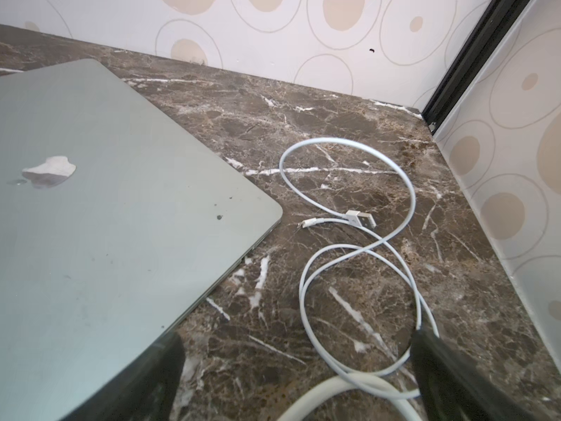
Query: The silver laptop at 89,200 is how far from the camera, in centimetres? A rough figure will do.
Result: 19 centimetres
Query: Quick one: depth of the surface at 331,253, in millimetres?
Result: 201 millimetres
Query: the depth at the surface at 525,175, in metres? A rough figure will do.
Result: 0.26 metres
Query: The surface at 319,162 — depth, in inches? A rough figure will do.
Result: 11 inches
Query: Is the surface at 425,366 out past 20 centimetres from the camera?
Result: No
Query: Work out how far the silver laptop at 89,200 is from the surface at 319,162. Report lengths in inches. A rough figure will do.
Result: 8 inches
